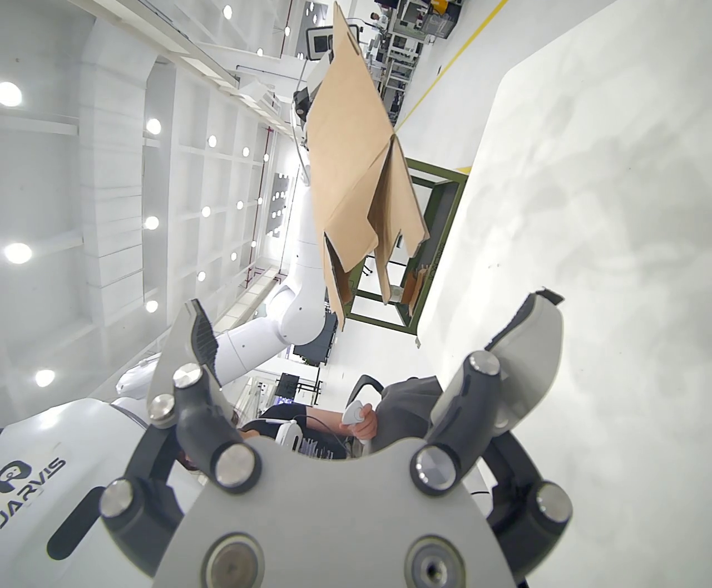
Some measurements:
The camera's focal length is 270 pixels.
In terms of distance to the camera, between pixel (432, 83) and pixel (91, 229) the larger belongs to pixel (91, 229).
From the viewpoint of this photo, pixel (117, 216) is 11 feet away.
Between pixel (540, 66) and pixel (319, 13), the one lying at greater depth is pixel (319, 13).
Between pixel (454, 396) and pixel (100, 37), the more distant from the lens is pixel (100, 37).
